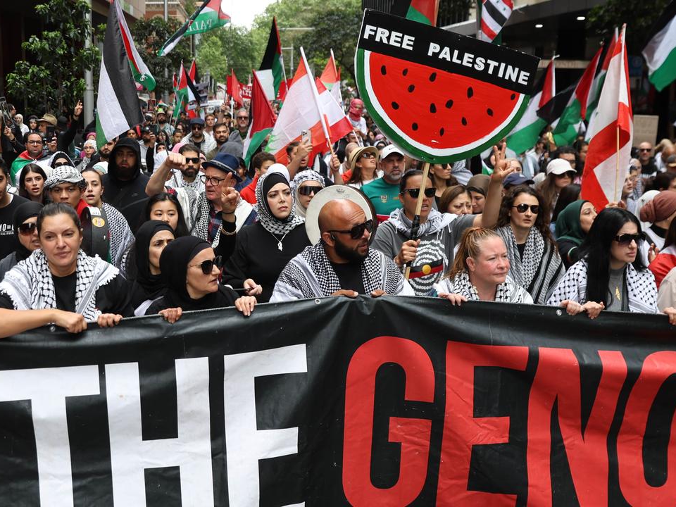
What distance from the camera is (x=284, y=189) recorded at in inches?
218

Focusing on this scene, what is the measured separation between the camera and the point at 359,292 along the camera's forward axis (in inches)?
169

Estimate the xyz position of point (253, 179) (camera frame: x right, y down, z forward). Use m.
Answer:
(-0.83, -0.74, 8.52)

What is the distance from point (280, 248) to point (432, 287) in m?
1.09

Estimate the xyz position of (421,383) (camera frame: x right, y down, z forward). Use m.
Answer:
(0.38, 0.59, 3.90)

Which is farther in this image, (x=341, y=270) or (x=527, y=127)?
(x=527, y=127)

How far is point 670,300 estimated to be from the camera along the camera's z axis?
460cm

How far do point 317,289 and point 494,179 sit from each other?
5.15ft

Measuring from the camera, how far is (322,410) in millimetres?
3843

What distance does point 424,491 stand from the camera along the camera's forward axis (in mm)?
3863

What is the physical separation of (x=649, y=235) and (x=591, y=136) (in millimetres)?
923

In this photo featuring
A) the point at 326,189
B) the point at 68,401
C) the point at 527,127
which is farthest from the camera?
the point at 527,127

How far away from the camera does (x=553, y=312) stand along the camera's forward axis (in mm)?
4005

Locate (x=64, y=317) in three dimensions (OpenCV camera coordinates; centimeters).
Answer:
(-116, 27, 363)

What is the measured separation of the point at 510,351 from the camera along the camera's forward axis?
394 centimetres

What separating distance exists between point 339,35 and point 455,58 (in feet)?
161

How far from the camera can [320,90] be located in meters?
10.2

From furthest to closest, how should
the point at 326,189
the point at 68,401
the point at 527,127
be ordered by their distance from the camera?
the point at 527,127 → the point at 326,189 → the point at 68,401

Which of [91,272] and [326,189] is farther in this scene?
[326,189]

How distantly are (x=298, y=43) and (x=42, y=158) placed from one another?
54.6 m

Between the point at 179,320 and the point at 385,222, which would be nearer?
the point at 179,320

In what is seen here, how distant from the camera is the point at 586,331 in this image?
4.02 m

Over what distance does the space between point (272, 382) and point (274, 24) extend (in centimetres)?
840
